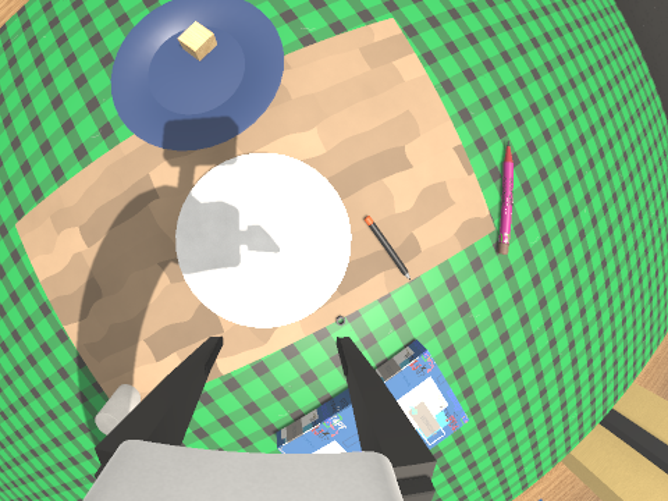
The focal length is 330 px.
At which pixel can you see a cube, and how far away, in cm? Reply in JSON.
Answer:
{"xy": [198, 41], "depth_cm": 26.5}

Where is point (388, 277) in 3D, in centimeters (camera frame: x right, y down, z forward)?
(6.1, 3.0, 36.4)

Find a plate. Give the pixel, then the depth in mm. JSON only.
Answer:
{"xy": [263, 240], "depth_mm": 330}

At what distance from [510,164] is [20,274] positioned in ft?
2.051

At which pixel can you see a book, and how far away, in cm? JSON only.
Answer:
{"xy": [409, 390], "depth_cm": 35.6}

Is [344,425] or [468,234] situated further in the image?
[468,234]

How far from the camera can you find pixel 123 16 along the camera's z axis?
26.9cm

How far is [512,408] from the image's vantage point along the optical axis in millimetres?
437

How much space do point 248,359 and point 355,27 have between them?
39.6 cm

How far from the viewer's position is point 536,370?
43.5 centimetres

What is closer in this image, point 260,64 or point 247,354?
point 260,64

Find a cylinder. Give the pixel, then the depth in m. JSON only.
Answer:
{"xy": [117, 408], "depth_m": 0.277}

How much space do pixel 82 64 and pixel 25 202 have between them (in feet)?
0.596

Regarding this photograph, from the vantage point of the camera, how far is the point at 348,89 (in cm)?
33.0

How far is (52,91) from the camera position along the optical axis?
0.263 metres

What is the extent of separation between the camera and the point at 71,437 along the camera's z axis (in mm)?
319

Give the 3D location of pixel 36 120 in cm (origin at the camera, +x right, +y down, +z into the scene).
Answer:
(-35.0, -16.0, 26.4)

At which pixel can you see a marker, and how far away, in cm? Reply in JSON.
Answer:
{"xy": [505, 202], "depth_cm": 37.1}

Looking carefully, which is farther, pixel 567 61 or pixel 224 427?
pixel 567 61

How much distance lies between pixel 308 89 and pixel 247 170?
11.0cm

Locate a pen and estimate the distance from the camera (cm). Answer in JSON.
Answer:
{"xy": [387, 247], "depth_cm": 35.1}

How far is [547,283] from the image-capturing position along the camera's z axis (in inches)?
16.31

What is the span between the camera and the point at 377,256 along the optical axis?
35.9 cm
